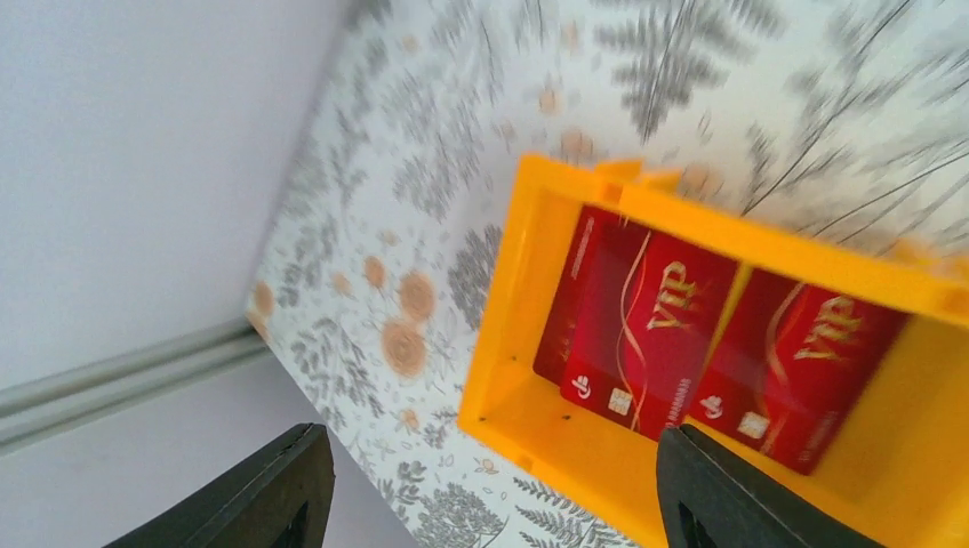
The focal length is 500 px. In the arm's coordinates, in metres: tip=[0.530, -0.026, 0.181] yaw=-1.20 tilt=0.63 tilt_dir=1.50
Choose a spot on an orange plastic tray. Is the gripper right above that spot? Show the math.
Orange plastic tray: at (889, 478)
Spot straight below the gripper: (667, 309)
Offset right in the picture ~ 0.079 m
Offset up in the picture ~ -0.064 m
Picture right, in the arm's axes = (cos(yaw), sin(yaw)) = (cos(-1.20), sin(-1.20)) = (0.362, -0.932)
Picture up, in the arm's axes = (-sin(yaw), cos(yaw)) = (0.932, 0.362)
Move = offset right * picture right + offset up * picture up = 0.079 * (0.362, -0.932) + (-0.064) * (0.932, 0.362) = (-0.031, -0.097) m
New position = tip + move = (0.530, -0.026) + (-0.031, -0.097) = (0.499, -0.123) m
Length of the move = sqrt((-0.031)**2 + (-0.097)**2) = 0.102 m
Lined up (within 0.02 m)? 0.102 >= 0.02, so no
